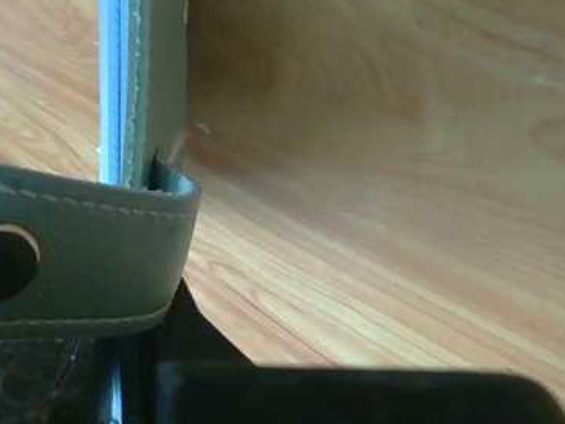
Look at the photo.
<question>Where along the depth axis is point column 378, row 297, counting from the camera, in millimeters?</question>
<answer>209 millimetres</answer>
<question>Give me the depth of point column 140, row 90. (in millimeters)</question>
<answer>103 millimetres</answer>
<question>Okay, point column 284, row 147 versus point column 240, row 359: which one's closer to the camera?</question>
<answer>point column 240, row 359</answer>
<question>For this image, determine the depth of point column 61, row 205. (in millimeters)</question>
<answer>74 millimetres</answer>
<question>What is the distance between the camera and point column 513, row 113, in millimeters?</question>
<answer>153 millimetres</answer>
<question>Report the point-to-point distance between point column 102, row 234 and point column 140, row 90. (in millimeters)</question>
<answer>33 millimetres</answer>
